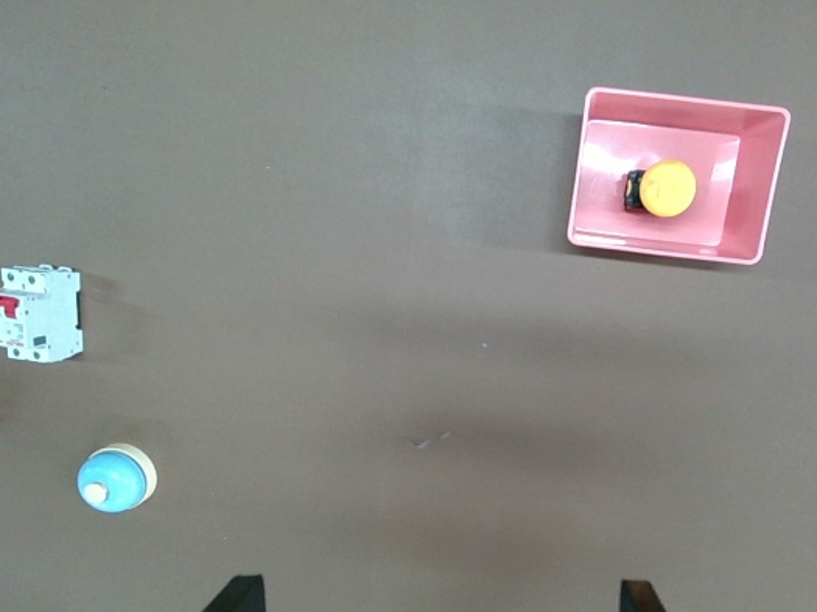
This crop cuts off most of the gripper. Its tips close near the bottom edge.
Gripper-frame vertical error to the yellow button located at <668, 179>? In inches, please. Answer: 6.5 inches up
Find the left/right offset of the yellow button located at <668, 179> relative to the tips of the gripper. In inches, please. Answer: 5.5 inches right
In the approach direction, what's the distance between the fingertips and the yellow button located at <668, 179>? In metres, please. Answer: 0.273 metres
